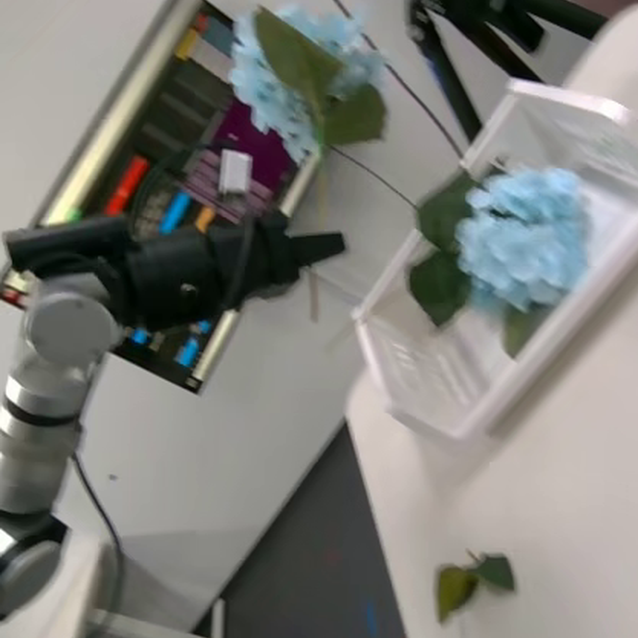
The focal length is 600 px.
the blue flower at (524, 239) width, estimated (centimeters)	14.1
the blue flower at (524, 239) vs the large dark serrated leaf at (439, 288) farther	large dark serrated leaf
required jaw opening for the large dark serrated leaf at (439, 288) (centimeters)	6.4
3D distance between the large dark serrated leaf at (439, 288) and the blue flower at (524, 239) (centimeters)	13.2
